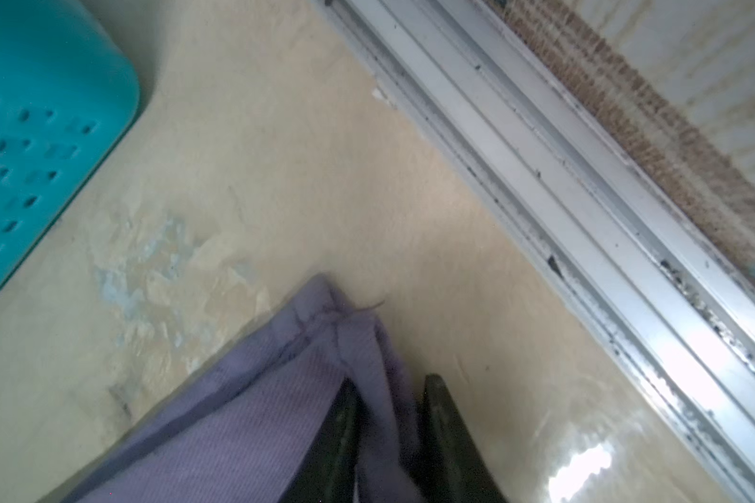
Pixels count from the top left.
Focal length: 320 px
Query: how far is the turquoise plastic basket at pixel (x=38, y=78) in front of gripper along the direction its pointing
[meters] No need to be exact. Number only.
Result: 0.03
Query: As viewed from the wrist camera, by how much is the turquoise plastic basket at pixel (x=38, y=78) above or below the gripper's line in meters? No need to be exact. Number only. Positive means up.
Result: 0.08
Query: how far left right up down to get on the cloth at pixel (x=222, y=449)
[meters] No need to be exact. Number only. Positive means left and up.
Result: (0.05, -0.01)
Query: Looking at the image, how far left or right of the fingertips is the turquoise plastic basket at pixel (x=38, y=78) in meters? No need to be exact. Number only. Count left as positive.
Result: 0.09
